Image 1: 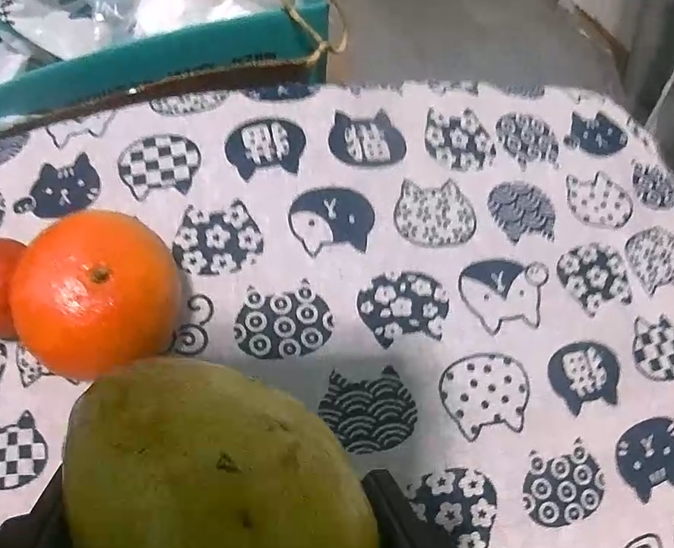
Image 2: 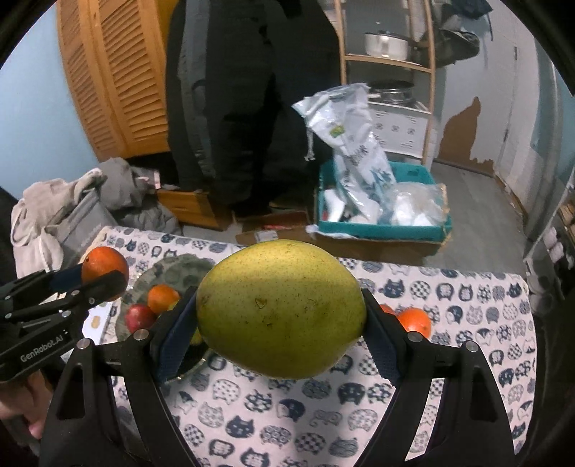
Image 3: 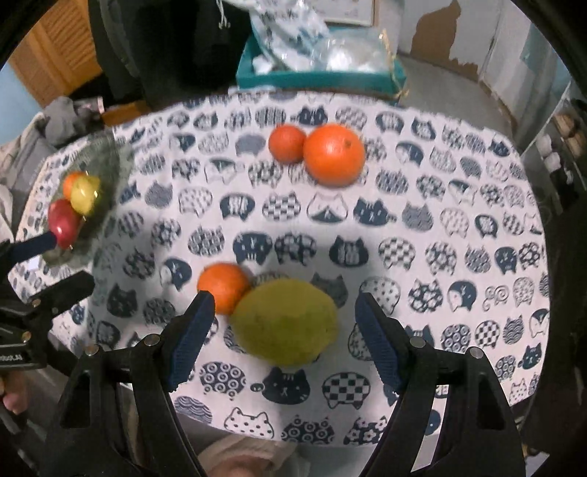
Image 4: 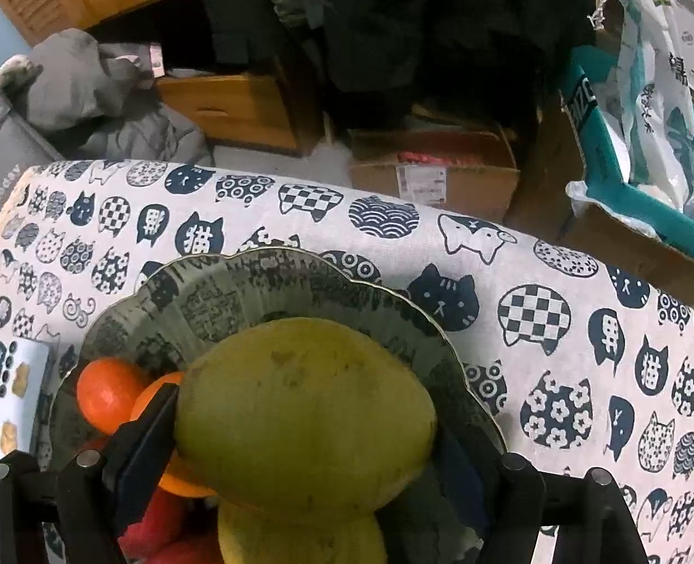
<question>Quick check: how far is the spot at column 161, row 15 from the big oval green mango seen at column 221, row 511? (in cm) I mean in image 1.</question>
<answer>40.8cm</answer>
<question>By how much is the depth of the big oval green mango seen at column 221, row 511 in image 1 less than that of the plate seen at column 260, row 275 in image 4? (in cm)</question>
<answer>12.5cm</answer>
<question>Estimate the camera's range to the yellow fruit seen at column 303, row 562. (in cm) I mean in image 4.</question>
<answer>8.9cm</answer>
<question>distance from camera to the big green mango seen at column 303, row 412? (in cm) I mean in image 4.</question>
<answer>8.2cm</answer>
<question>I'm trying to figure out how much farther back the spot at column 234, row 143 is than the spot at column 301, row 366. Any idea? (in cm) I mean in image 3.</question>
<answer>10.2cm</answer>
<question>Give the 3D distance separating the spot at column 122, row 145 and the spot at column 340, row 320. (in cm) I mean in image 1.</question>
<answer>14.0cm</answer>
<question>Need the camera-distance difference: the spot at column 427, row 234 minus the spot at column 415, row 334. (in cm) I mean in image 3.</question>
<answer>3.7cm</answer>
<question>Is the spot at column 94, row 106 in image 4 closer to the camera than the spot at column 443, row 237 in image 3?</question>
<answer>No</answer>
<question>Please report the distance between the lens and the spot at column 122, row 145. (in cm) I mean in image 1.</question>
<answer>21.7cm</answer>
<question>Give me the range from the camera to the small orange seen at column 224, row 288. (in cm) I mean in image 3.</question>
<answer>17.5cm</answer>
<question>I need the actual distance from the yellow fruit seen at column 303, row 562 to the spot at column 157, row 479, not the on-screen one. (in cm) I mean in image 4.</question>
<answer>6.0cm</answer>
